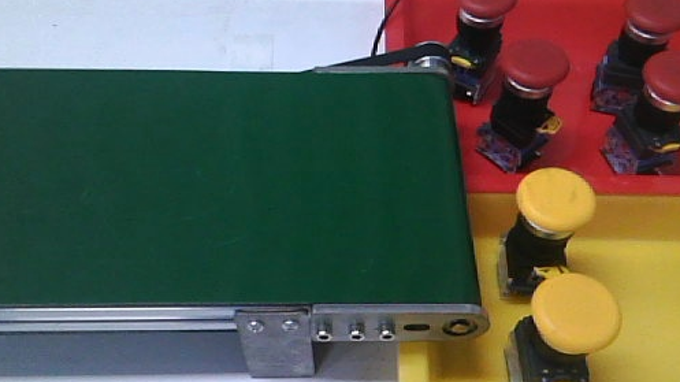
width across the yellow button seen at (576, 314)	0.036m.
